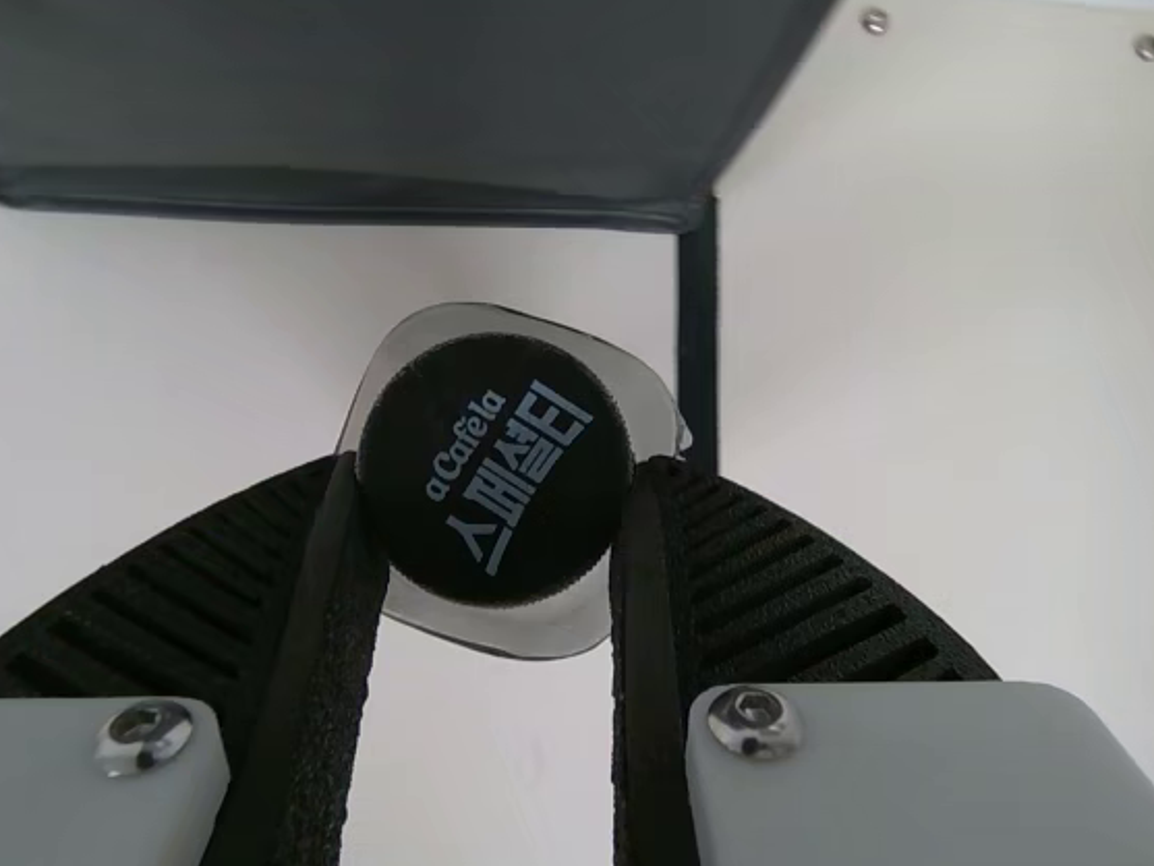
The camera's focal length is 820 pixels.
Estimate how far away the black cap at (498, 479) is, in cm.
10.9
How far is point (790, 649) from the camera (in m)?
0.079
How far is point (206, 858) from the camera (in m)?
0.060
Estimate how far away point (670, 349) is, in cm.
34.6
